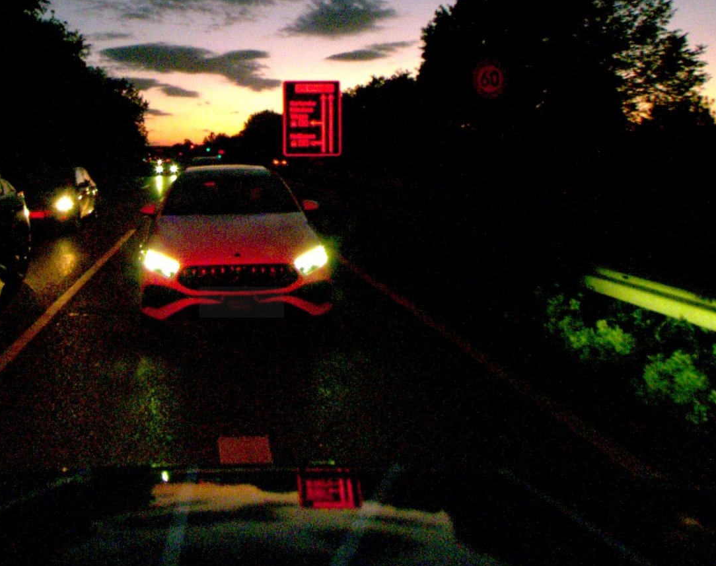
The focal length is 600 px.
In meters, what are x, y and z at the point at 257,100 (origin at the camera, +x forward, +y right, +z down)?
(25.16, -4.20, -7.74)

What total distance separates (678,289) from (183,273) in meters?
3.68

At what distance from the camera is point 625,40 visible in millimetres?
31271

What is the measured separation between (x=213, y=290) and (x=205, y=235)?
87cm

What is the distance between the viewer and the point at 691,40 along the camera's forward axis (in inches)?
1256

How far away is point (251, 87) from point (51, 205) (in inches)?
593

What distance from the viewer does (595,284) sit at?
5197 mm

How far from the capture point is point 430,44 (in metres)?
40.0

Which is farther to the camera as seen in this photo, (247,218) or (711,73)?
(711,73)

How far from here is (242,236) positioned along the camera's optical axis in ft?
18.7

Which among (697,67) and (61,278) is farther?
(697,67)

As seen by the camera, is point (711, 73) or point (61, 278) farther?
point (711, 73)

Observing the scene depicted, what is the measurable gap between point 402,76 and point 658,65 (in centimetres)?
2368

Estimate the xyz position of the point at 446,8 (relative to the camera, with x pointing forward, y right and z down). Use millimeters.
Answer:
(38273, 5603, -17168)

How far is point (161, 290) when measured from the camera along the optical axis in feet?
16.5

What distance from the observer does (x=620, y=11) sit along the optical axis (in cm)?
3137

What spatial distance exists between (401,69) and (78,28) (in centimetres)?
3229

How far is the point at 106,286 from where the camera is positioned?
759 centimetres

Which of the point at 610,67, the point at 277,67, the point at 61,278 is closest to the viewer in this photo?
the point at 61,278

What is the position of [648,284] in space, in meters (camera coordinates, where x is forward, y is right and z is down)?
(5.16, 2.00, -0.04)

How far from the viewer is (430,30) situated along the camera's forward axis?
40126mm

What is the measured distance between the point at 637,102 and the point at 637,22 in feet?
15.9

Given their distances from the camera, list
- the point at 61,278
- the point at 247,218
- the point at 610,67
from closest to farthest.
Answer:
the point at 247,218, the point at 61,278, the point at 610,67
